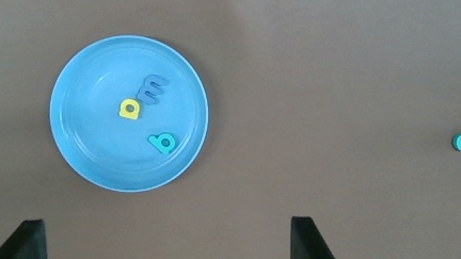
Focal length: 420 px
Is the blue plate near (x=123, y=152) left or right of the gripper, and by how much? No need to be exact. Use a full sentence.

With respect to the gripper tips, the lateral displacement of the blue plate near (x=123, y=152) is 9cm to the left.

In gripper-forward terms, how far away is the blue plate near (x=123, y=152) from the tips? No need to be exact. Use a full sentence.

Along the gripper's pointing direction, the blue plate near (x=123, y=152) lies ahead of the fingertips by 37cm.

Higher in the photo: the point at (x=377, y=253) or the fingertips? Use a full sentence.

The fingertips are higher in the photo.

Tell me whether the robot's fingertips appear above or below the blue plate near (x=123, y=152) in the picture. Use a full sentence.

In the picture, the robot's fingertips are below the blue plate near (x=123, y=152).

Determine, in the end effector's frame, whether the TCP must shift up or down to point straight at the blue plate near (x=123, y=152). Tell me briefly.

Move the gripper down.

